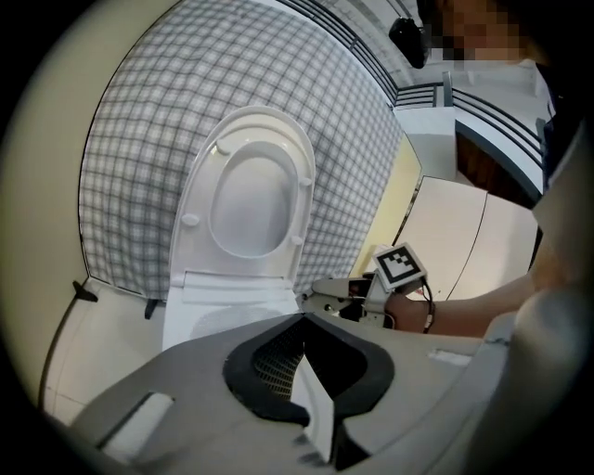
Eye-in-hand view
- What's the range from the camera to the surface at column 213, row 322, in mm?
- About 291 mm.
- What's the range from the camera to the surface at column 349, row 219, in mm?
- About 975 mm.
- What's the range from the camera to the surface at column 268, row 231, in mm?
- About 450 mm.
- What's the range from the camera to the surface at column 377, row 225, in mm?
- About 1207 mm.
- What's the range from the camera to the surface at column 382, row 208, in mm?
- About 1153 mm.
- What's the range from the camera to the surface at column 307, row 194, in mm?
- About 430 mm.
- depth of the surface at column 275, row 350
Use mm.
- About 70 mm.
